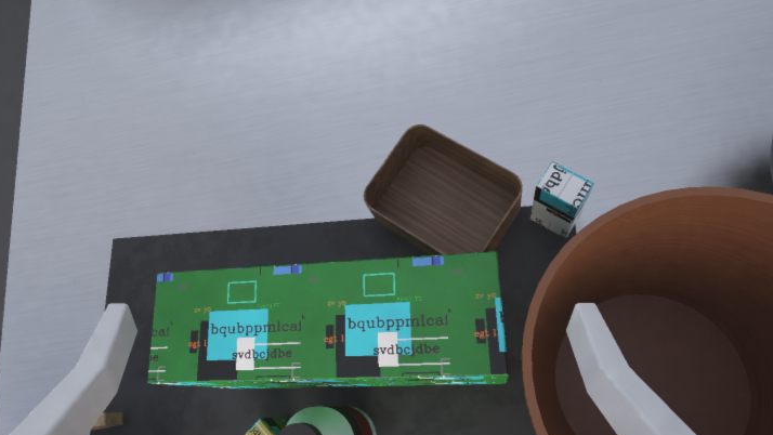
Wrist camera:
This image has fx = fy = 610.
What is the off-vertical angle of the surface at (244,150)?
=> approx. 90°
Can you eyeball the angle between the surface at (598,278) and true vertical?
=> approx. 12°
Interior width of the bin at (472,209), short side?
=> approx. 0.085 m
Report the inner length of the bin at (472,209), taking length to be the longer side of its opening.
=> approx. 0.109 m
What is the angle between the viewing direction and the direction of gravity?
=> approx. 19°
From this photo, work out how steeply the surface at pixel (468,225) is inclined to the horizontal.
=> approx. 0°
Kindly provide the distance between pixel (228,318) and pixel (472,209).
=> approx. 0.245 m
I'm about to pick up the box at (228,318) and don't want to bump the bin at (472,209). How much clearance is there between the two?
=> approx. 0.016 m
